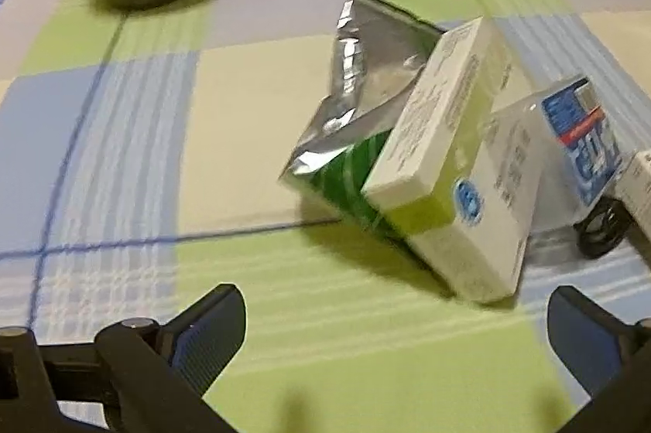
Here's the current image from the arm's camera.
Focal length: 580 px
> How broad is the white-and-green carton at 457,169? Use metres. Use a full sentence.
Measured across, the white-and-green carton at 457,169 comes to 0.065 metres.
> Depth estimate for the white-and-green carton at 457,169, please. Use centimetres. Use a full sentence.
The distance between the lens and the white-and-green carton at 457,169 is 22.0 centimetres.
